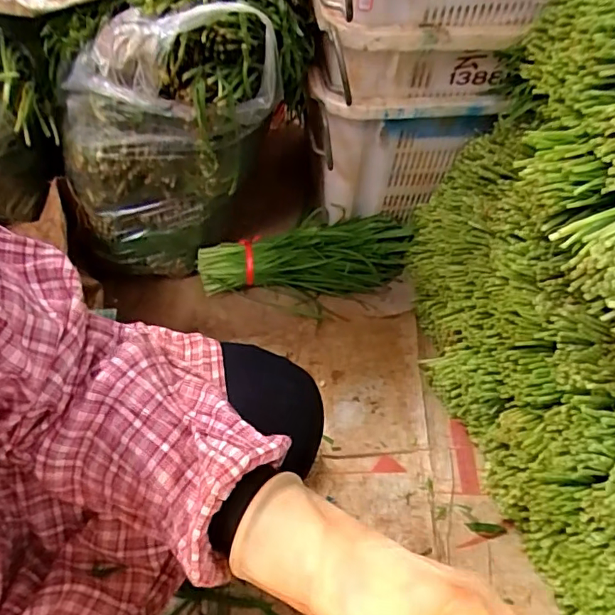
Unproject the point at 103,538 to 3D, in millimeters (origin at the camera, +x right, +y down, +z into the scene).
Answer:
(-145, 165, 355)

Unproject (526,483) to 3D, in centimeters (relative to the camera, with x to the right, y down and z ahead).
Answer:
(31.0, 24.8, 69.6)

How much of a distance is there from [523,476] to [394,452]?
0.202 m

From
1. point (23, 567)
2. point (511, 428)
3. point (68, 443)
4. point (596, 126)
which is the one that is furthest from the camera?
point (511, 428)

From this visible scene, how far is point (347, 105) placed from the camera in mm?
734

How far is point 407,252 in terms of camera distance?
3.222 feet

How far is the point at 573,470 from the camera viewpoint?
64.3 centimetres

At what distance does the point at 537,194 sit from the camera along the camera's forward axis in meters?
0.590

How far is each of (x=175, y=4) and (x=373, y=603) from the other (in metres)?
0.635

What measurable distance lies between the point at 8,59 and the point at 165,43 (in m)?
0.247

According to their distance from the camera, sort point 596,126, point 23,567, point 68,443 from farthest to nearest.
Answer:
point 596,126, point 23,567, point 68,443

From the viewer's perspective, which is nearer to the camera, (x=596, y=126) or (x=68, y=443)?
(x=68, y=443)

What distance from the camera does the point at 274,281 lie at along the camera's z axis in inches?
37.57

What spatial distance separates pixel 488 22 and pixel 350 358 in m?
0.561

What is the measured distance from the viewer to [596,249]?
50.4 centimetres

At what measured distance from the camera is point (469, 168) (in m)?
0.818

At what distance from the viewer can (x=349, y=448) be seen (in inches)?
32.43

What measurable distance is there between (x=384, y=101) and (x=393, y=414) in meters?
0.507

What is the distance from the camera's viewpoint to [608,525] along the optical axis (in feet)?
1.991

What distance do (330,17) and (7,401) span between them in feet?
2.038

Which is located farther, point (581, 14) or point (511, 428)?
point (511, 428)

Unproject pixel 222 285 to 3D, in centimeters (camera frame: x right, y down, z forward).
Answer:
(-15.8, -4.1, 93.7)

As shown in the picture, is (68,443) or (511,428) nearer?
(68,443)
